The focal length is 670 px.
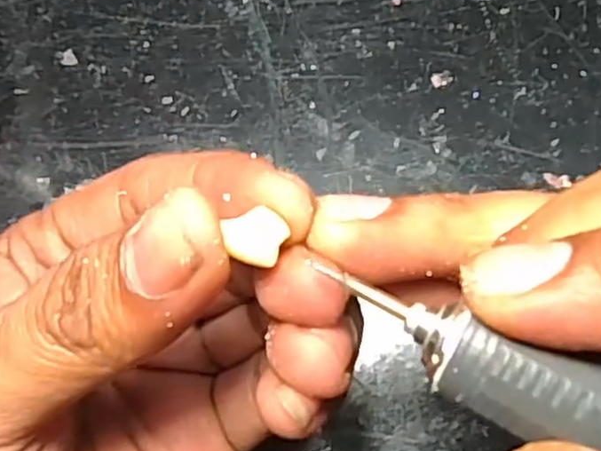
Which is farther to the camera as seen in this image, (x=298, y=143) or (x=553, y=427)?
(x=298, y=143)

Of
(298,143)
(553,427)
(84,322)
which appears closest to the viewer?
(553,427)

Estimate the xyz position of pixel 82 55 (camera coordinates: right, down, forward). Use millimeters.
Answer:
(-81, -65, 260)

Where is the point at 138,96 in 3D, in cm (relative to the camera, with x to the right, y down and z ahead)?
(-5.8, -4.8, 25.2)

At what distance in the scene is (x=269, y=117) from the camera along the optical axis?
24.6cm

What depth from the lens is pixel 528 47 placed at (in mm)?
247

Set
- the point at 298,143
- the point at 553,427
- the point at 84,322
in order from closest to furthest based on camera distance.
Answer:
the point at 553,427
the point at 84,322
the point at 298,143

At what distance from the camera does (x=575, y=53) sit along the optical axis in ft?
0.804

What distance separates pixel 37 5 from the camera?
0.878 ft

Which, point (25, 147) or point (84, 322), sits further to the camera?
point (25, 147)

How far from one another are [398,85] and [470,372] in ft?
0.589

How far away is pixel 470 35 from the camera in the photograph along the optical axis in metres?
0.251

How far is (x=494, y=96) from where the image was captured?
0.796 ft

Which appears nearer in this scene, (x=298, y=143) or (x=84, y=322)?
(x=84, y=322)

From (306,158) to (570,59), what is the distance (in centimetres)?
10.9

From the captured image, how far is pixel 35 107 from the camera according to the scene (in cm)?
25.4

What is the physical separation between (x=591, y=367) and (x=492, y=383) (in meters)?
0.013

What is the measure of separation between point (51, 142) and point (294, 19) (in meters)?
0.100

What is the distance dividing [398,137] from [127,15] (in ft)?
0.380

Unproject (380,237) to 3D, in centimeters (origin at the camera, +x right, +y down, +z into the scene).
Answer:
(1.3, 0.2, 10.3)

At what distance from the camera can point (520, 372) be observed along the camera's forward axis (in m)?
0.082

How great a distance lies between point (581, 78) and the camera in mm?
242
